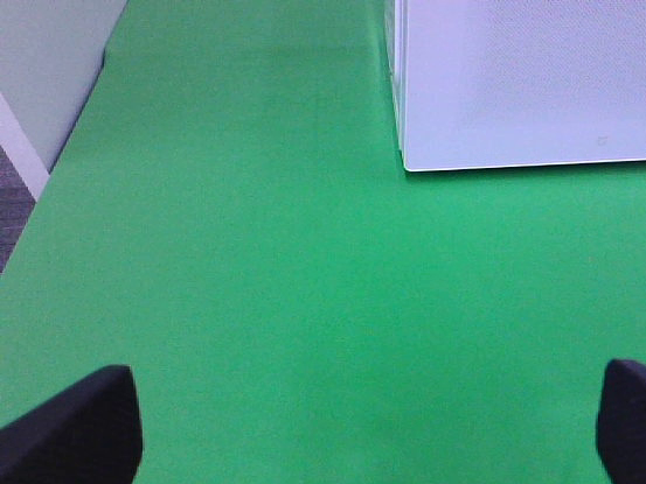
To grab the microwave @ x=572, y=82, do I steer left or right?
right
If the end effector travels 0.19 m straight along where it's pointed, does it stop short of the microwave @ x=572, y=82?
yes
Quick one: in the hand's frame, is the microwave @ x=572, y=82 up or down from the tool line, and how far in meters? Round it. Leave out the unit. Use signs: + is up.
0.03
